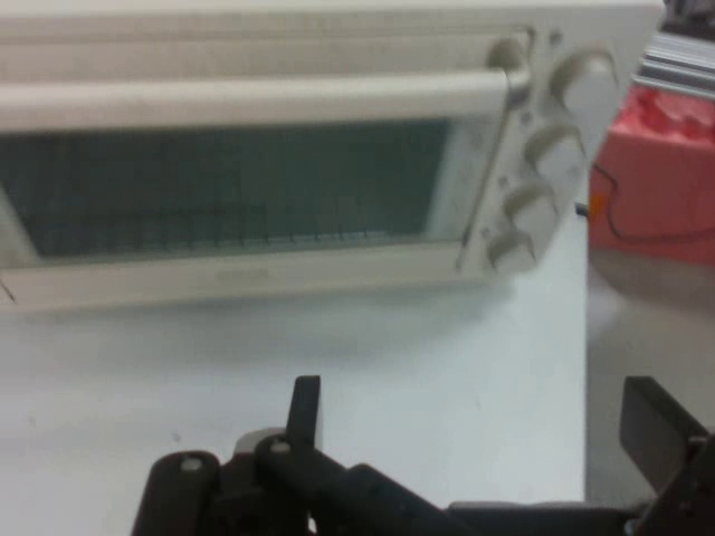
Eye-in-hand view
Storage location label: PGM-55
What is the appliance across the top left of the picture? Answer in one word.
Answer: Oven
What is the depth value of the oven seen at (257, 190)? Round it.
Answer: 52 cm.
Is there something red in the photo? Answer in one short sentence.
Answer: Yes, there is something red in the photo.
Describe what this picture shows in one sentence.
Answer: A white toaster oven with a glass door and a column of knobs sits on a white surface, with black gripper fingers in the foreground and a red object off to the right.
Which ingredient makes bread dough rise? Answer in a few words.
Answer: Yeast
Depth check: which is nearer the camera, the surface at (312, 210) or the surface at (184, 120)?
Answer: The surface at (184, 120).
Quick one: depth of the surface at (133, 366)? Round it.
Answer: 58 cm.
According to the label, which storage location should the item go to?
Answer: PGM-55
